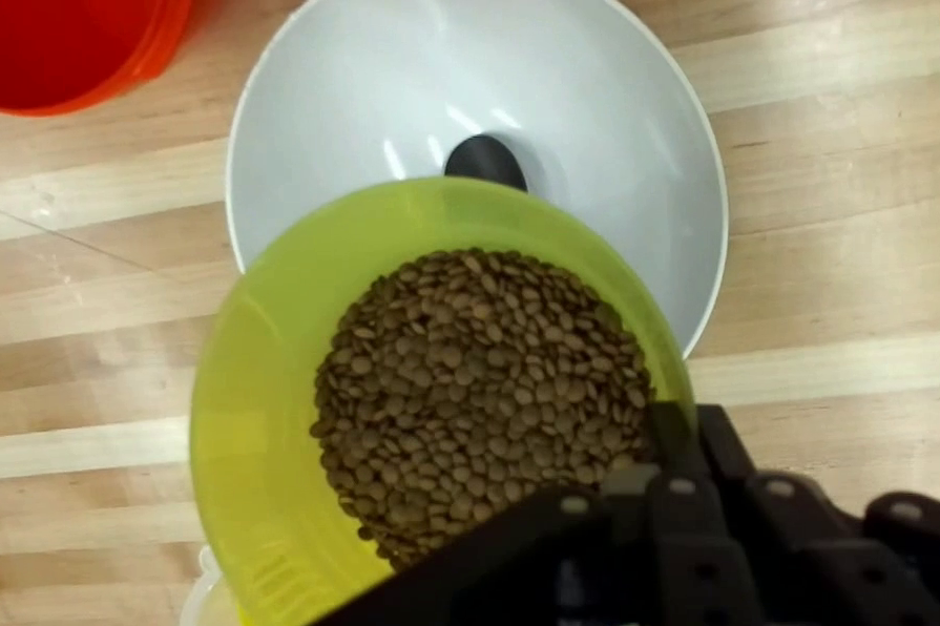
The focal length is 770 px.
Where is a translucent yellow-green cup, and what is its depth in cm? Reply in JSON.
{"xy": [293, 555], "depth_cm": 20.0}
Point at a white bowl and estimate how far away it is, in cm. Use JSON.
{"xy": [387, 77], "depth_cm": 28.6}
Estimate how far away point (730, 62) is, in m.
0.300
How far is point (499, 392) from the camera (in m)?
0.202
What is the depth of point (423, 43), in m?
0.278
